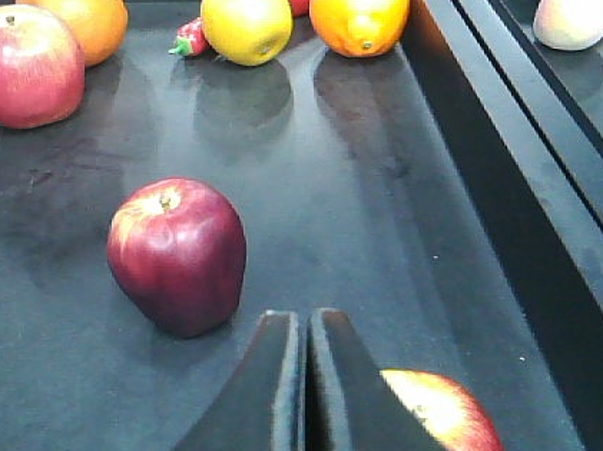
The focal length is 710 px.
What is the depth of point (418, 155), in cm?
55.3
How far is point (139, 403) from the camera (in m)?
0.370
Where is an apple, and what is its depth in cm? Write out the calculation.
Position in the image: (20, 60)
Edges: (5, 6), (35, 126)
Size in pixels = sqrt((35 - 5)^2 + (126 - 6)^2) = 124 px
Real size ≈ 9.3 cm
Depth = focal length * real size / size in pixels = 710 * 9.3 / 124 = 53.3 cm
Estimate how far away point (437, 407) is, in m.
0.285
